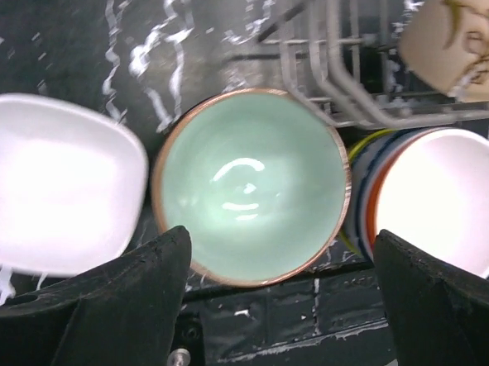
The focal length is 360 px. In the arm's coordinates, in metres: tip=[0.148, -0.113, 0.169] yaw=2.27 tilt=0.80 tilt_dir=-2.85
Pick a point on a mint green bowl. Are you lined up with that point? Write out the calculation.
Mint green bowl: at (250, 178)
Where the gripper would land if lowered straight down: (226, 197)
Gap right in the picture: about 0.017 m
Gap up in the picture: about 0.011 m
Picture right, in the arm's axes = (cos(yaw), sin(yaw)) = (cos(2.27), sin(2.27)) = (-0.644, 0.765)
Picture up, in the arm's axes = (-sin(yaw), cos(yaw)) = (-0.765, -0.644)
Move = gap right * picture right + gap up * picture up = 0.017 * (-0.644, 0.765) + 0.011 * (-0.765, -0.644) = (-0.019, 0.006) m
New position = tip + move = (0.148, -0.113) + (-0.019, 0.006) = (0.129, -0.107) m
Length of the move = sqrt((-0.019)^2 + 0.006^2) = 0.01992 m
Lined up (within 0.02 m)? 0.01992 < 0.02, so yes
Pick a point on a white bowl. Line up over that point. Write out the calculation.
White bowl: at (45, 165)
Where the gripper would land if lowered straight down: (226, 197)
Gap right in the picture: about -0.115 m
Gap up in the picture: about 0.021 m
Picture right, in the arm's axes = (cos(yaw), sin(yaw)) = (cos(2.27), sin(2.27)) = (-0.644, 0.765)
Picture up, in the arm's axes = (-sin(yaw), cos(yaw)) = (-0.765, -0.644)
Move = gap right * picture right + gap up * picture up = -0.115 * (-0.644, 0.765) + 0.021 * (-0.765, -0.644) = (0.058, -0.101) m
New position = tip + move = (0.148, -0.113) + (0.058, -0.101) = (0.206, -0.214) m
Length of the move = sqrt(0.058^2 + (-0.101)^2) = 0.116 m
Lined up before moving (within 0.02 m)? 0.116 >= 0.02, so no
